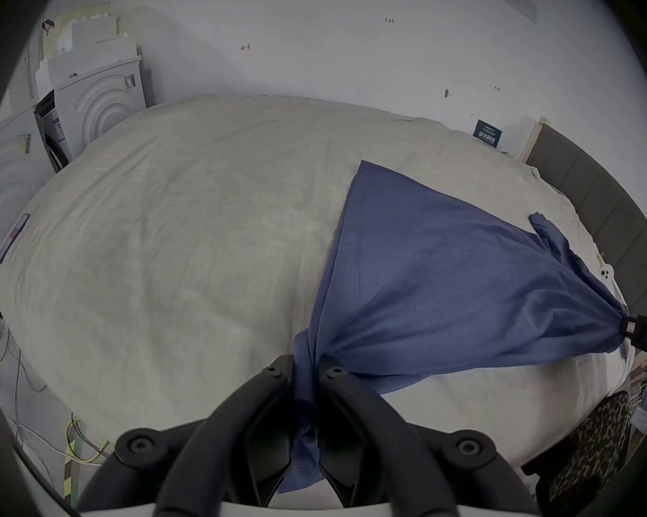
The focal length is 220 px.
Next, the distance between pixel (425,247) and pixel (115,279). Give it in centimetres.

~35.5 cm

Next, the distance between pixel (310,107) and pixel (417,334). Give it in centimetres.

~78.0 cm

Next, the distance between pixel (320,185) and pixel (282,360). Give it in centimetres.

~26.6 cm

